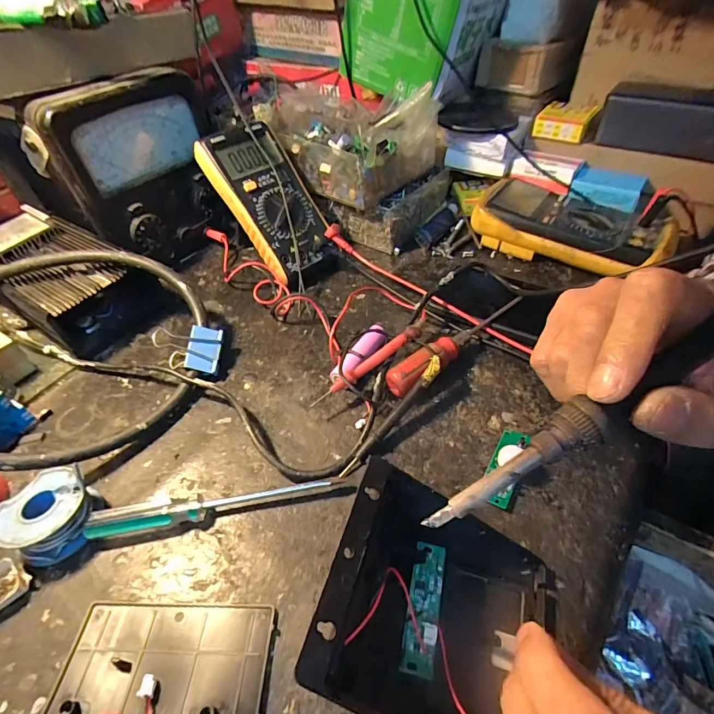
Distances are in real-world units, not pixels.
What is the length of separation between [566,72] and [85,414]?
24.14 inches

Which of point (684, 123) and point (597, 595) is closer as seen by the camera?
point (597, 595)

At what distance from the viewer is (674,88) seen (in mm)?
410

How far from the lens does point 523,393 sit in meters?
0.322

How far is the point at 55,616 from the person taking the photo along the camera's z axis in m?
0.236

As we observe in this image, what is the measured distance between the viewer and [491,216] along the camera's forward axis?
0.428 meters

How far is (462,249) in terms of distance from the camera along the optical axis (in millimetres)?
466

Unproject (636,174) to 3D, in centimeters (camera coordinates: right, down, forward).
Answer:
(30.0, -19.6, 44.1)

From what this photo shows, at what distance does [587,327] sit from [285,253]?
0.318 metres

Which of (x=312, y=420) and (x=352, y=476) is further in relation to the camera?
(x=312, y=420)

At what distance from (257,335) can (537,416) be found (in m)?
0.255

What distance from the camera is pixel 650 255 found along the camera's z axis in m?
0.375

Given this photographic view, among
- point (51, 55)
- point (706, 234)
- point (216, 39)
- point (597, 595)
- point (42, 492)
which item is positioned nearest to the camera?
point (597, 595)

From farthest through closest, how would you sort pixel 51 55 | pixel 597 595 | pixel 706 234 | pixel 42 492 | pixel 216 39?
1. pixel 216 39
2. pixel 706 234
3. pixel 51 55
4. pixel 42 492
5. pixel 597 595

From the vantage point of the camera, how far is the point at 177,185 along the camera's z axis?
18.45 inches

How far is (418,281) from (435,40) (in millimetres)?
247

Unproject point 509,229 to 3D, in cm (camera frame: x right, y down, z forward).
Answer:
(15.7, -13.1, 42.4)

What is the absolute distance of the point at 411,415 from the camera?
12.44 inches

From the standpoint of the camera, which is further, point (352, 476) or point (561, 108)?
point (561, 108)

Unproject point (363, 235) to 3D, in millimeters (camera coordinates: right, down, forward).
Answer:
(7, -143, 483)

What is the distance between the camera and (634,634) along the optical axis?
30.9 cm

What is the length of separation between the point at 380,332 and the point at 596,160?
13.13 inches

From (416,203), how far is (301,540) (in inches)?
14.84
